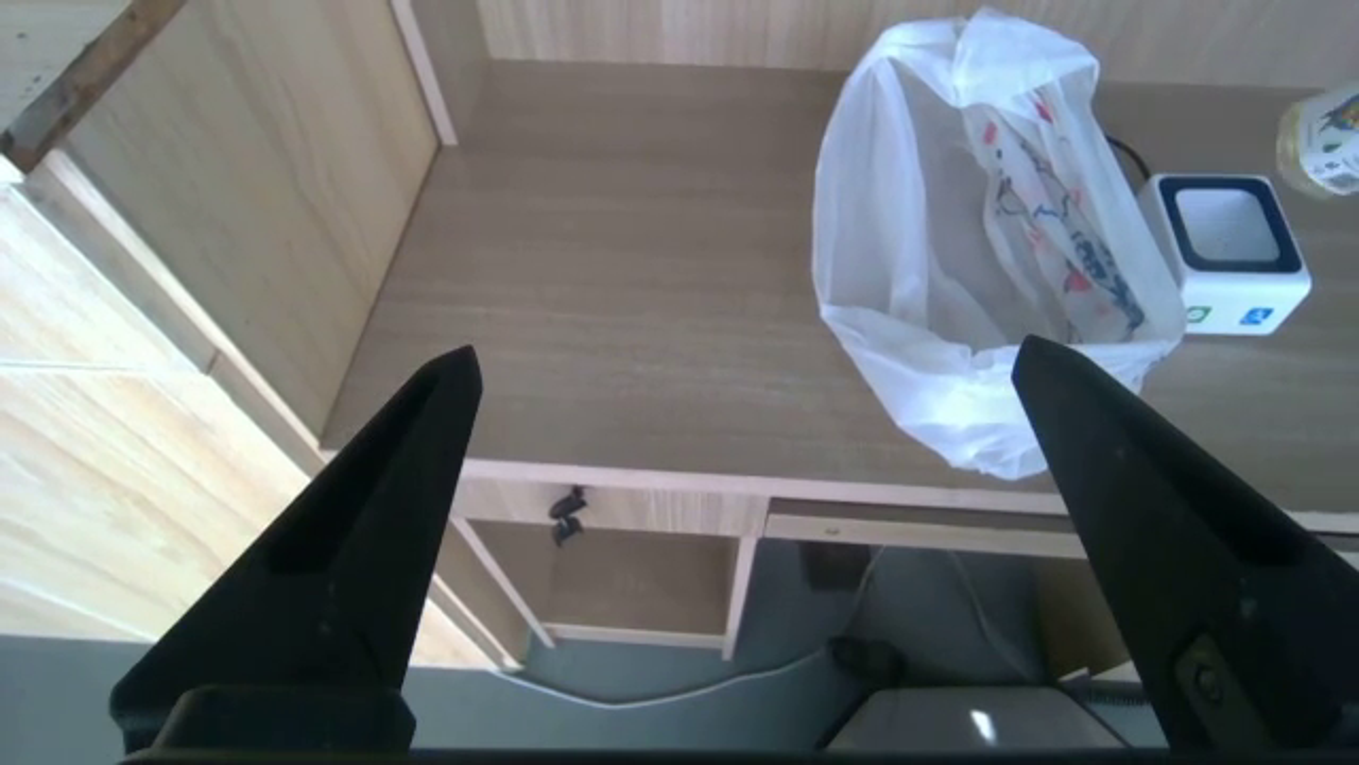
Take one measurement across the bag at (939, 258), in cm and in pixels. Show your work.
Actual size ≈ 20.5 cm
Endpoints: (820, 301), (1128, 191)
Size in pixels = √((1128 − 820)² + (301 − 191)²) = 327 px
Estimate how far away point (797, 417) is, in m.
0.482
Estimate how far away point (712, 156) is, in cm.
63.2
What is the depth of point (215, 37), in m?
0.355
